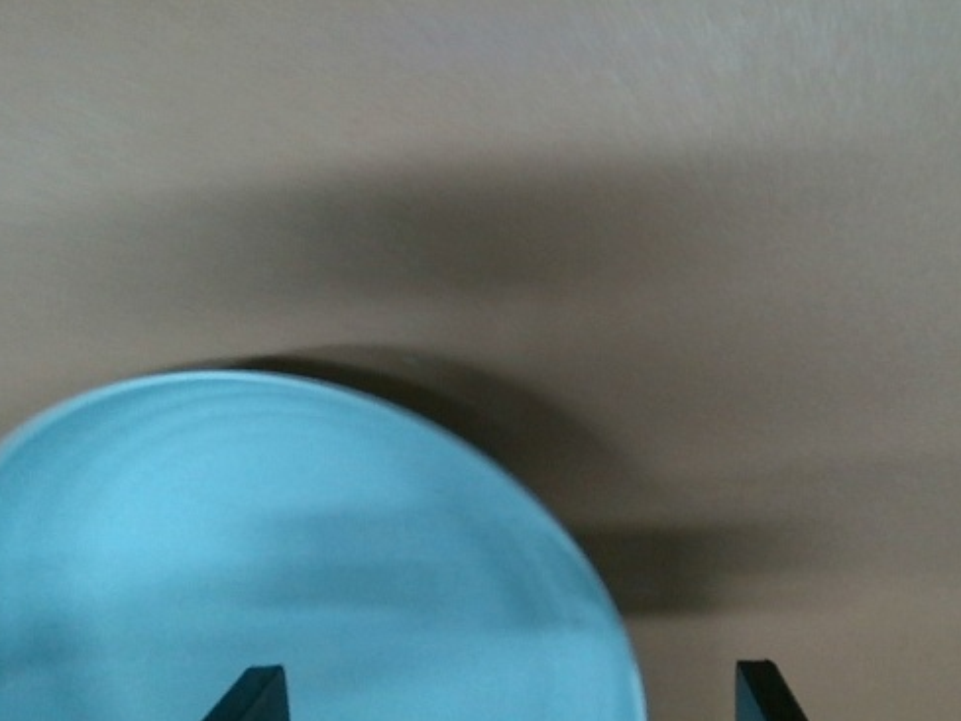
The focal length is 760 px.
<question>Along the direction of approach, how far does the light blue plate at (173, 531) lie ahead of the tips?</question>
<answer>The light blue plate at (173, 531) is 0.06 meters ahead.</answer>
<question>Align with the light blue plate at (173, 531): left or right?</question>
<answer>Left for the light blue plate at (173, 531).</answer>
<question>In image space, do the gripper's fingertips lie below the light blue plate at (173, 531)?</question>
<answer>Yes.</answer>
